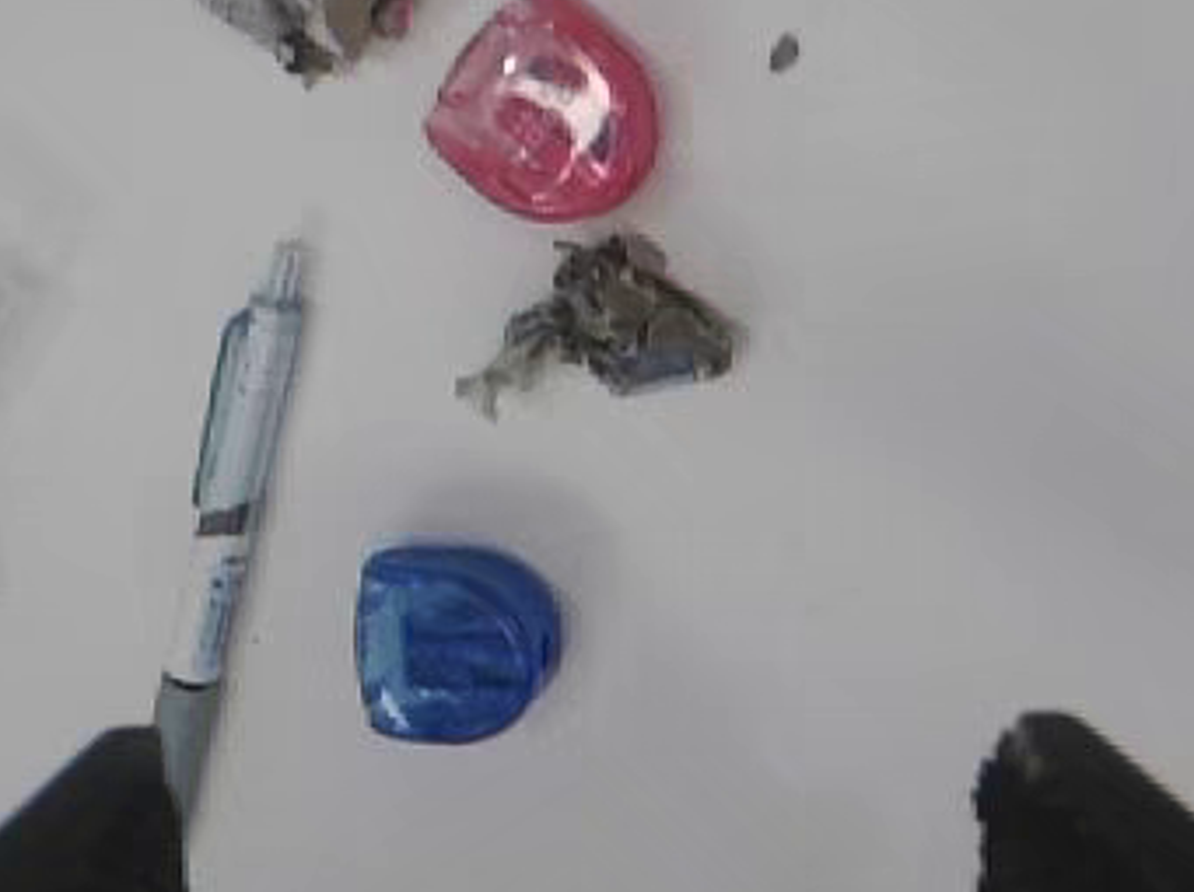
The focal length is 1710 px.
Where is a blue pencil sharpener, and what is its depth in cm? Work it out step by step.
Pixel: (460, 634)
Endpoints: (358, 645), (558, 645)
Apparent size = 558 − 358 = 200 px
True size ≈ 4.0 cm
Depth = focal length × true size ÷ apparent size = 1710 × 4.0 ÷ 200 = 34.2 cm
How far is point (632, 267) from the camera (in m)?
0.33
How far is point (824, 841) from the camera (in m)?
0.34
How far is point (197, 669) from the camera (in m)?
0.36
